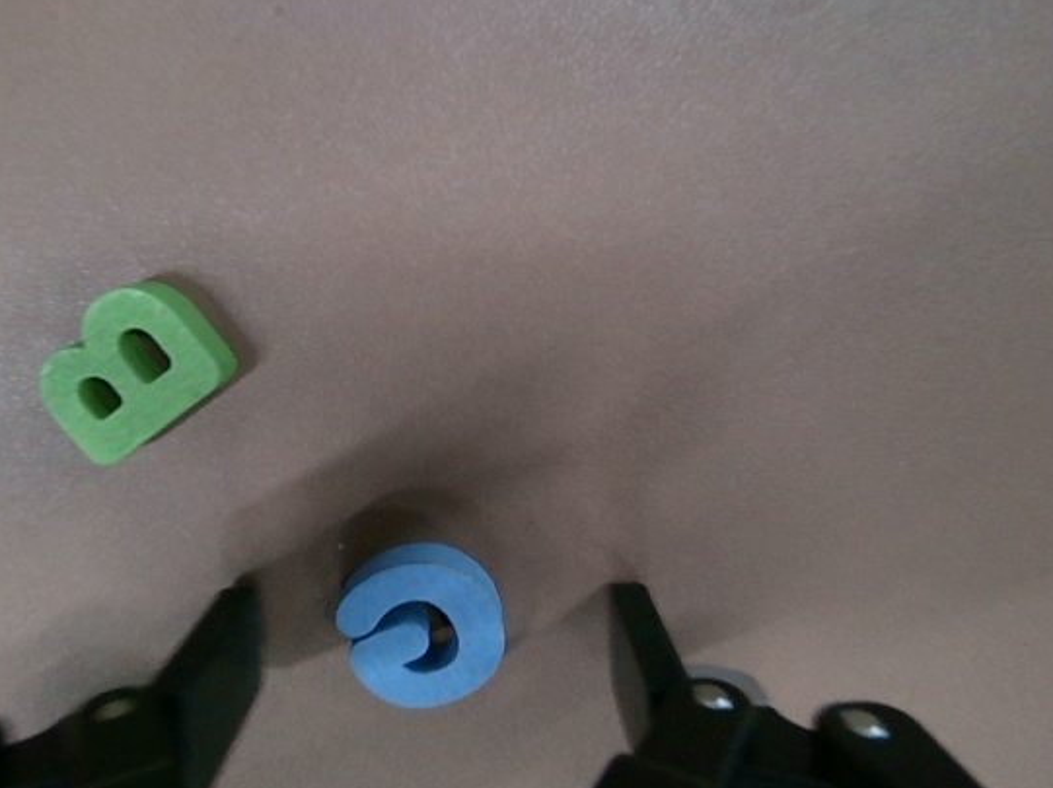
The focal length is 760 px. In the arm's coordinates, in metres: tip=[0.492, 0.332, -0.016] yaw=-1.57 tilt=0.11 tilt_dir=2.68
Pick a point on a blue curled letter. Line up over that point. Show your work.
Blue curled letter: pixel (421, 623)
Where the gripper would land: (433, 611)
Gap right in the picture ~ -0.001 m
Gap up in the picture ~ 0.006 m
Picture right, in the arm's axes = (cos(yaw), sin(yaw)) = (cos(-1.57), sin(-1.57)) = (0.001, -1.000)
Picture up, in the arm's axes = (-sin(yaw), cos(yaw)) = (1.000, 0.001)
Move = gap right * picture right + gap up * picture up = -0.001 * (0.001, -1.000) + 0.006 * (1.000, 0.001) = (0.006, 0.001) m
Target = tip + move = (0.492, 0.332) + (0.006, 0.001) = (0.498, 0.333) m
Distance to move = sqrt(0.006**2 + 0.001**2) = 0.006 m
Lined up before moving (within 0.02 m)? 0.006 < 0.02, so yes
